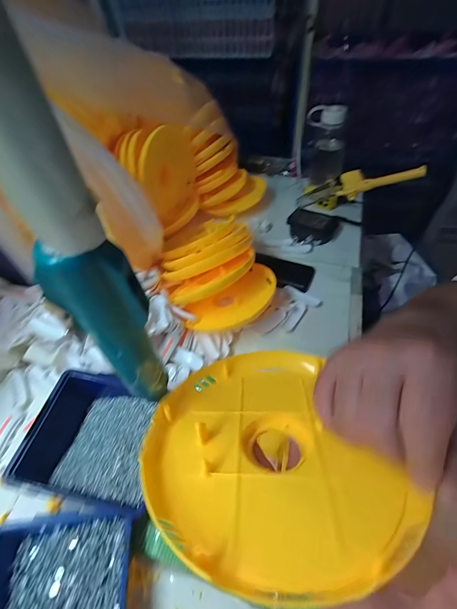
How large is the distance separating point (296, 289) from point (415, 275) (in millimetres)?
569

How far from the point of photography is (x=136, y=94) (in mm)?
675

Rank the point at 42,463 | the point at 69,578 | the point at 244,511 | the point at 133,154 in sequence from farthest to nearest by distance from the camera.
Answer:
the point at 133,154 > the point at 42,463 > the point at 69,578 > the point at 244,511

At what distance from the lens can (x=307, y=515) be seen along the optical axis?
17.0cm

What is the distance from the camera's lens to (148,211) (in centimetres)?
45.5

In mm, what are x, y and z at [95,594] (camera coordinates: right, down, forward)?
(-132, 288, 292)

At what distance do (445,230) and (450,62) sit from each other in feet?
2.249

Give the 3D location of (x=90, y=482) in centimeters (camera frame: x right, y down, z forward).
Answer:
(-16.3, 21.1, 34.9)

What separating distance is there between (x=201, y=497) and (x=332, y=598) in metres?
0.082

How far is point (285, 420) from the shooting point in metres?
0.239

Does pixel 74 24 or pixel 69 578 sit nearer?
pixel 69 578

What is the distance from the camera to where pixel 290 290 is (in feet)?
1.852

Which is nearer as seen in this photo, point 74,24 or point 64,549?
point 64,549

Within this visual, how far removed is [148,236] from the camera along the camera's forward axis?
1.567 feet

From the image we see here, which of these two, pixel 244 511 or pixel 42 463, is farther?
pixel 42 463

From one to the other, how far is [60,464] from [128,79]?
0.756 meters

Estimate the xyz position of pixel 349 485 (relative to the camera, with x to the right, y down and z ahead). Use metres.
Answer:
(0.073, 0.109, 0.177)

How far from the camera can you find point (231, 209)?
0.725 metres

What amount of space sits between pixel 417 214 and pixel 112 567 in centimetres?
176.7

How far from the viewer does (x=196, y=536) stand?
0.166m

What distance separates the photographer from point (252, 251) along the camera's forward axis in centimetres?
52.6

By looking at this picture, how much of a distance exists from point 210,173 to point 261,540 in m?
0.714

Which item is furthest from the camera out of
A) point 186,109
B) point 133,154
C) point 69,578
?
point 186,109
